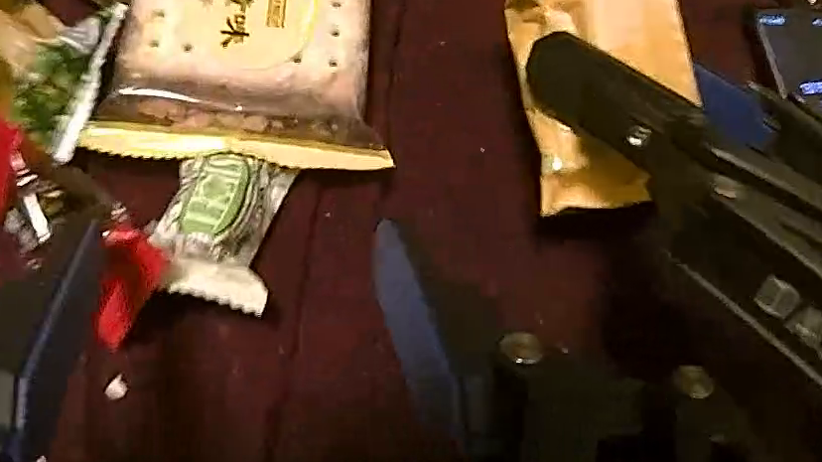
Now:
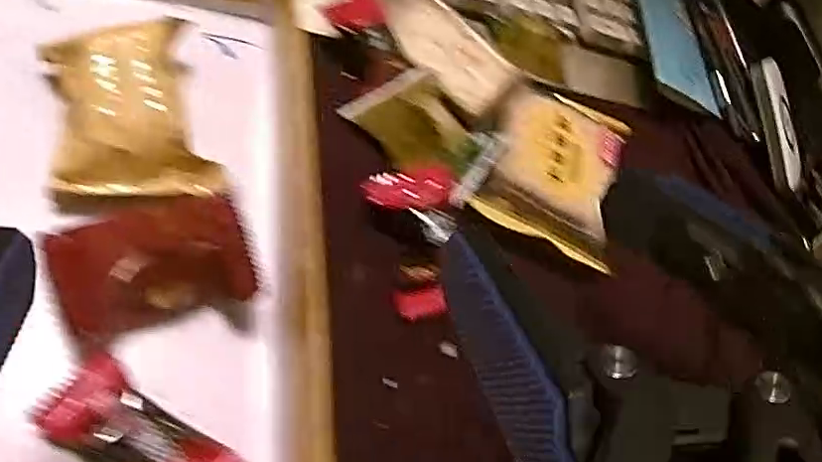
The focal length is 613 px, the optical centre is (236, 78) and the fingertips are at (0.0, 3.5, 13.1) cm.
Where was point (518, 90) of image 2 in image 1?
out of view
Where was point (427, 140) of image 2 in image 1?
[0, 73]
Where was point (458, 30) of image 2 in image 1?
out of view
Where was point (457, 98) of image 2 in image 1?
out of view
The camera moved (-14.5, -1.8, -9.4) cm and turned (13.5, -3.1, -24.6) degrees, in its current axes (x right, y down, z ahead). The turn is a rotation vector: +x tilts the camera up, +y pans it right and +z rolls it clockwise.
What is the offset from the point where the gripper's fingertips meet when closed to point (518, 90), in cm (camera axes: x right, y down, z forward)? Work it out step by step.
Same point in image 1: out of view, so can't triangulate
Depth by eye ~ 28.9 cm
Right of the camera ~ 14.4 cm
Down from the camera ~ 0.6 cm
From the fingertips = (right, down, depth) - fingertips = (14.4, 0.6, 28.9) - (0.0, 3.5, 13.1) = (14.4, -2.9, 15.8) cm
Between the fingers? no
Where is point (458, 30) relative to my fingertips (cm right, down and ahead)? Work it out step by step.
Same point in image 1: out of view, so can't triangulate
Depth by eye ~ 29.8 cm
Right of the camera ~ 11.3 cm
Down from the camera ~ -2.5 cm
From the fingertips = (right, down, depth) - fingertips = (11.3, -2.5, 29.8) - (0.0, 3.5, 13.1) = (11.3, -6.0, 16.7) cm
Between the fingers? no
